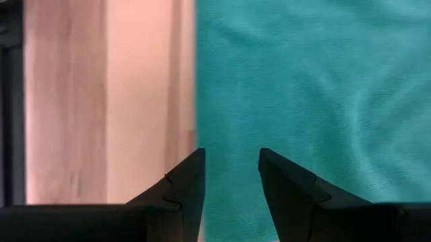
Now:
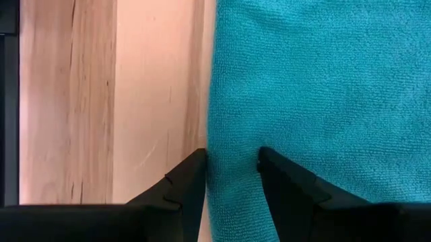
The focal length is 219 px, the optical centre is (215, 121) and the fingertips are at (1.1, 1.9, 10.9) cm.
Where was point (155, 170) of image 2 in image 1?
[143, 161]
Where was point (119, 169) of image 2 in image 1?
[112, 161]
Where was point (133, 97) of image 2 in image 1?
[122, 98]
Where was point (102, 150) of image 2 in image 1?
[96, 144]
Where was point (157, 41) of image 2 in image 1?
[143, 49]
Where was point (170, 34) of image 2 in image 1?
[153, 43]
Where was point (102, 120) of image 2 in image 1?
[97, 119]
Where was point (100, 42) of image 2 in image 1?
[93, 50]
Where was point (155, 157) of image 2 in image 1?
[143, 150]
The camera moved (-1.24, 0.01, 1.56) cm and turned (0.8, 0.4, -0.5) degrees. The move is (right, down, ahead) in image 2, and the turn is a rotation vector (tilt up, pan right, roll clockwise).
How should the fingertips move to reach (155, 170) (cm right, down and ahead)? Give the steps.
In image 1: (143, 161)
Lens distortion: small
Without the rotation = (143, 161) rotated by (-0.8, -0.4, 0.5) degrees = (141, 164)
Shift in x = 141 - 155 = -14 px
Pixels from centre = 141 - 215 = -74 px
Depth = (focal length * move right - pixels from centre * move ahead) / shift = (219 * (-1.24) - (-74) * 1.56) / (-14) = (-271.56 - (-115.44)) / (-14) = -156.12 / (-14) = 11.2 cm
Right of the camera = (x - centre x) * depth / focal length = (155 - 215) * 11.2 / 219 = -3.1 cm
Down from the camera = (y - centre y) * depth / focal length = (170 - 121) * 11.2 / 219 = 2.5 cm
Offset = (right, down, depth) - fingertips = (-3.1, 2.5, 11.2) - (1.1, 1.9, 10.9) = (-4.2, 0.6, 0.3) cm
Between the fingers? maybe
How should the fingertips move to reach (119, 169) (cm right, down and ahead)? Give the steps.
In image 1: (112, 161)
Lens distortion: small
Without the rotation = (112, 161) rotated by (-0.8, -0.4, 0.5) degrees = (109, 163)
Shift in x = 109 - 119 = -10 px
Pixels from centre = 109 - 215 = -106 px
Depth = (focal length * move right - pixels from centre * move ahead) / shift = (219 * (-1.24) - (-106) * 1.56) / (-10) = (-271.56 - (-165.36)) / (-10) = -106.2 / (-10) = 10.6 cm
Right of the camera = (x - centre x) * depth / focal length = (119 - 215) * 10.6 / 219 = -4.6 cm
Down from the camera = (y - centre y) * depth / focal length = (169 - 121) * 10.6 / 219 = 2.3 cm
Offset = (right, down, depth) - fingertips = (-4.6, 2.3, 10.6) - (1.1, 1.9, 10.9) = (-5.7, 0.4, -0.3) cm
Between the fingers? no
